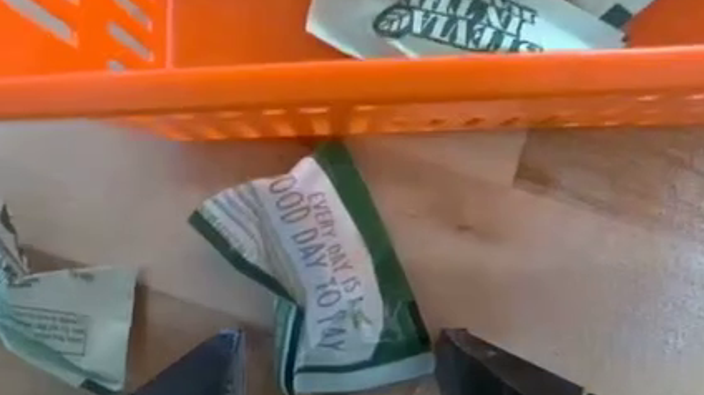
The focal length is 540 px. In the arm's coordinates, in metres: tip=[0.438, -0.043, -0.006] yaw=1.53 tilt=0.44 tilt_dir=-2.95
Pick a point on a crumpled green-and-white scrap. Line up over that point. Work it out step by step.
Crumpled green-and-white scrap: pixel (326, 279)
Going straight down, the gripper lands at: (347, 347)
Gap right in the image: about -0.005 m
Gap up in the image: about 0.014 m
Image right, in the arm's axes = (cos(yaw), sin(yaw)) = (cos(1.53), sin(1.53)) = (0.041, 0.999)
Image up, in the arm's axes = (-sin(yaw), cos(yaw)) = (-0.999, 0.041)
Move = gap right * image right + gap up * image up = -0.005 * (0.041, 0.999) + 0.014 * (-0.999, 0.041) = (-0.014, -0.004) m
Goal = tip + move = (0.438, -0.043) + (-0.014, -0.004) = (0.424, -0.047) m
Distance to move = sqrt((-0.014)^2 + (-0.004)^2) = 0.015 m
Lined up before moving (within 0.02 m)? 0.015 < 0.02, so yes
